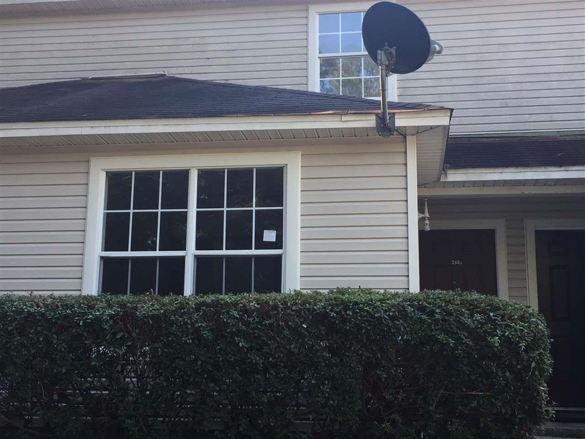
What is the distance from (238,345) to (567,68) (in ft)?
20.8

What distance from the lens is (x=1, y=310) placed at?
14.8 feet

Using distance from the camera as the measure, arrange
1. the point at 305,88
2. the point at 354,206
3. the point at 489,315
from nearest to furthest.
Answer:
the point at 489,315
the point at 354,206
the point at 305,88

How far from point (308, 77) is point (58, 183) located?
3.83 meters

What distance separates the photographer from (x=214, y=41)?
8367 millimetres

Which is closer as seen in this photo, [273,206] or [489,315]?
[489,315]

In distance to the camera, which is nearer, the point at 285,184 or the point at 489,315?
the point at 489,315

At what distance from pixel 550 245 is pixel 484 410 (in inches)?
153

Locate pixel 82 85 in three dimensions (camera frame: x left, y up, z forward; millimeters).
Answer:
(2950, 1884, 7871)

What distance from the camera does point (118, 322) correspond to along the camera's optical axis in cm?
443

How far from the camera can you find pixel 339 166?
5.57 m

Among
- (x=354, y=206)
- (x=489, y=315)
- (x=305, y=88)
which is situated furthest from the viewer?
(x=305, y=88)

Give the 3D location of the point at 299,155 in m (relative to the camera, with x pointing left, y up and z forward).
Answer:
(-0.07, 0.64, 5.59)

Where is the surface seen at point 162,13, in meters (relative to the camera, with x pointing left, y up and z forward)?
(1.97, 3.12, 8.52)

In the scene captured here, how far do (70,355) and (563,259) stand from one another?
6063 mm

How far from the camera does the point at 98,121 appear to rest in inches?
213

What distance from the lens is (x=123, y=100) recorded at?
6.53 meters

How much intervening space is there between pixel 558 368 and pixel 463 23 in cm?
487

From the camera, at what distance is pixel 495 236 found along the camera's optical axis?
24.3ft

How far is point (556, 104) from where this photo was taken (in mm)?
7758

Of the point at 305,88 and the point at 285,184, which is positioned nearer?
the point at 285,184

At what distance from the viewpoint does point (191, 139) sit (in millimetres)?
5574

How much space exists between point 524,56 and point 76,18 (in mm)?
6681
